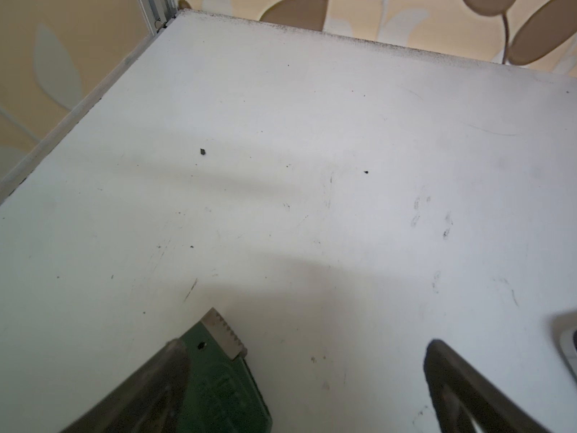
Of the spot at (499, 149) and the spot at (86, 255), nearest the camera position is the spot at (86, 255).
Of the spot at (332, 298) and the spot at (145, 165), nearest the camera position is the spot at (332, 298).
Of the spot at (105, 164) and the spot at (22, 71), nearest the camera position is the spot at (105, 164).
